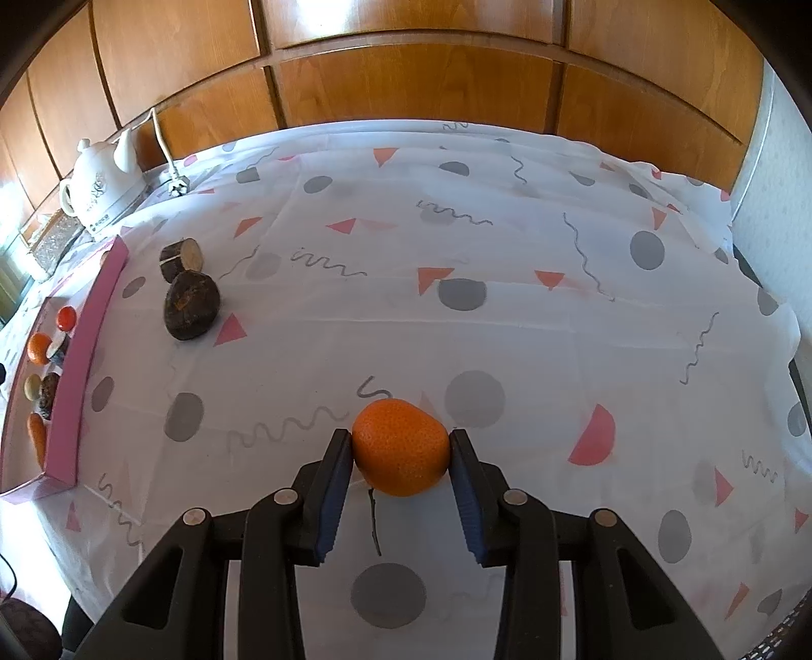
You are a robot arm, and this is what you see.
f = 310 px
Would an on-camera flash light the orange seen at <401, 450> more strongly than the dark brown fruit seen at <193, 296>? yes
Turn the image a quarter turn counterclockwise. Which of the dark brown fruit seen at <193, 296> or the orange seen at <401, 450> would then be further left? the dark brown fruit
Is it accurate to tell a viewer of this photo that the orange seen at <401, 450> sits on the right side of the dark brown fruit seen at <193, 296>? yes
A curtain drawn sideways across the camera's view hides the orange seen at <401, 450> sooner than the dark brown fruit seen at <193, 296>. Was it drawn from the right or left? right
